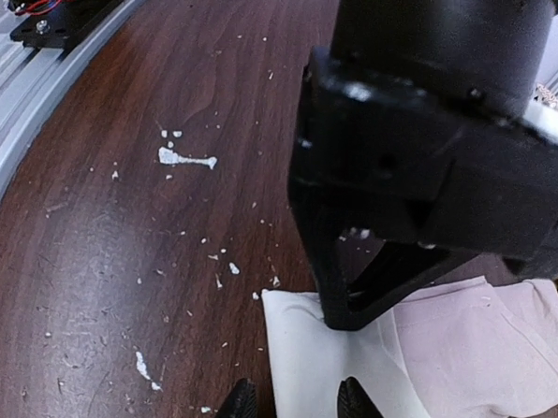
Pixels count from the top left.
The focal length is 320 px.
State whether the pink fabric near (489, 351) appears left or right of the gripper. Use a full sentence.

To center on the pink fabric near (489, 351), the arm must translate right.

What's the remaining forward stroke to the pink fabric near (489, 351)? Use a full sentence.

Looking down the gripper's axis, the fingertips are behind the pink fabric near (489, 351) by 43 millimeters.

